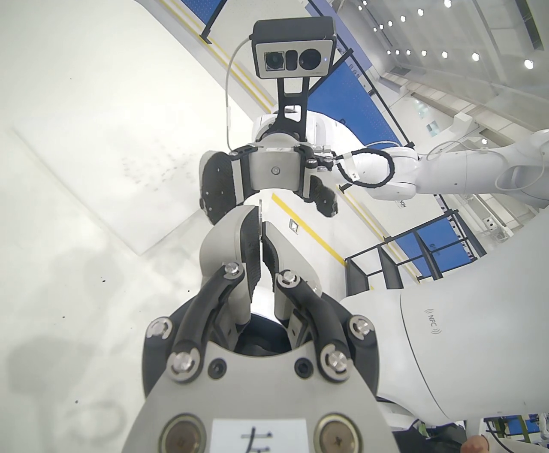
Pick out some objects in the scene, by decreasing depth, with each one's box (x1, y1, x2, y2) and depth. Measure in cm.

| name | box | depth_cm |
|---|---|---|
| blue panel | [396, 219, 471, 277] | 295.1 |
| blue panel | [308, 64, 400, 145] | 267.6 |
| blue panel | [181, 0, 224, 24] | 230.4 |
| black metal rack | [345, 209, 486, 296] | 218.5 |

